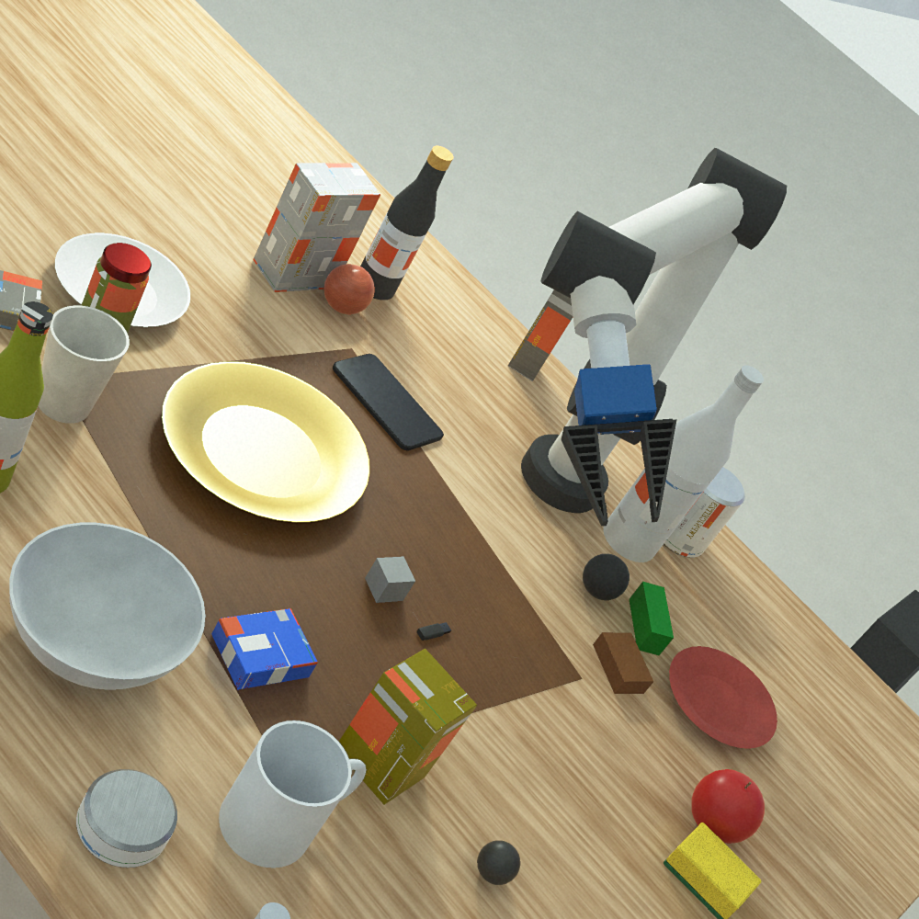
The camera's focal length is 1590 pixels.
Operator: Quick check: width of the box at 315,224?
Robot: about 0.4 ft
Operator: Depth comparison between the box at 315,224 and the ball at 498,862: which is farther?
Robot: the box
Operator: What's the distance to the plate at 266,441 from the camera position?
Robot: about 6.1 ft
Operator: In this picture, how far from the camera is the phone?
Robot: about 6.6 ft
